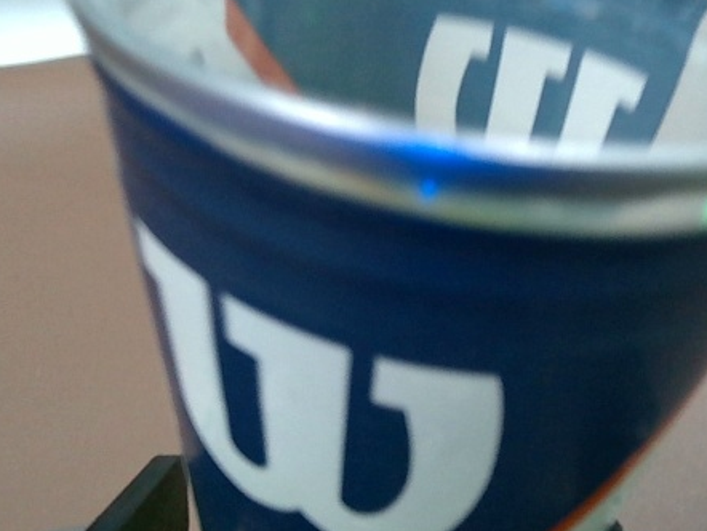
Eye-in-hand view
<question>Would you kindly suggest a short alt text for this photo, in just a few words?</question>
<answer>Close-up of a blue can with a white W</answer>
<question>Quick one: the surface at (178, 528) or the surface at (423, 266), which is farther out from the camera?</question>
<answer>the surface at (178, 528)</answer>
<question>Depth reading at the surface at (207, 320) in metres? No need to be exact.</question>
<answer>0.10m</answer>
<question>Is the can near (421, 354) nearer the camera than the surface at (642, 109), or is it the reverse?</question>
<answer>the can near (421, 354)</answer>
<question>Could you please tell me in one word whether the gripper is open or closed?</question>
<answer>Open</answer>
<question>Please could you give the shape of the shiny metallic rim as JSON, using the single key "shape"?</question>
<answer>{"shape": "round"}</answer>
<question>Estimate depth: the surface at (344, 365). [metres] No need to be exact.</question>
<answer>0.09m</answer>
